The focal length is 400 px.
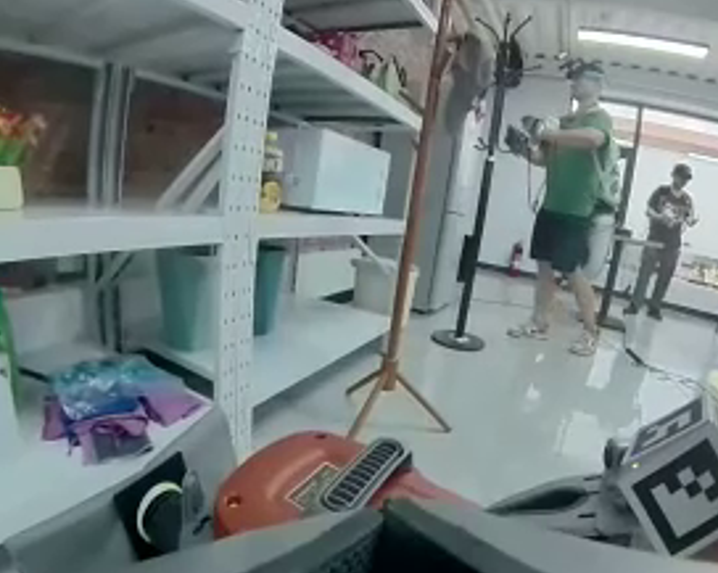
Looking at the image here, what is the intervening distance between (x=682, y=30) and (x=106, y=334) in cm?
486.9

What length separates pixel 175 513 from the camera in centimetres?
33.4

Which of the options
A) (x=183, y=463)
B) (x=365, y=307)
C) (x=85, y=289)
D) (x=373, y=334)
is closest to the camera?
(x=183, y=463)

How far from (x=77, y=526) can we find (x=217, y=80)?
131.7cm

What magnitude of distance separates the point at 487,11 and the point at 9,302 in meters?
3.74

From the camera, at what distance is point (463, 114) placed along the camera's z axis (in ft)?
3.33

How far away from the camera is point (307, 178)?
46.33 inches

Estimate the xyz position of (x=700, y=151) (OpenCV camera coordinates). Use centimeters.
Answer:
(413.1, -174.0, 384.1)

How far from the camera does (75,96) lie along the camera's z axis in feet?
3.22

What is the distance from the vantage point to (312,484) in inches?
11.93

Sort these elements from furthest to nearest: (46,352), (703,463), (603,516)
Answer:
1. (46,352)
2. (603,516)
3. (703,463)

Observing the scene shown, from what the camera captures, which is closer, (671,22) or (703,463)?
(703,463)

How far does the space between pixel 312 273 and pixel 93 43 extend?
58.30 inches

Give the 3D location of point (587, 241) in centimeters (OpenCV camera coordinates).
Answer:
(138.5, -29.3, 221.5)

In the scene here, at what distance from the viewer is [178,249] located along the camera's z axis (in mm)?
1067

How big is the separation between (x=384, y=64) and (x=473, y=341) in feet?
4.58

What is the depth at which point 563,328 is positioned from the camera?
262.8 centimetres

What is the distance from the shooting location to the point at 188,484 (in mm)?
301

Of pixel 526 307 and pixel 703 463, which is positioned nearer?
pixel 703 463

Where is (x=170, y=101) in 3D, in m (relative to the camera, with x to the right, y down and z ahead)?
(-0.648, -0.643, 1.255)

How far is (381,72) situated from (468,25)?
2726 mm

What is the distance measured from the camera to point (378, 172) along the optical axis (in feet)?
4.85

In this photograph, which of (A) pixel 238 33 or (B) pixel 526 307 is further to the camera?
(B) pixel 526 307
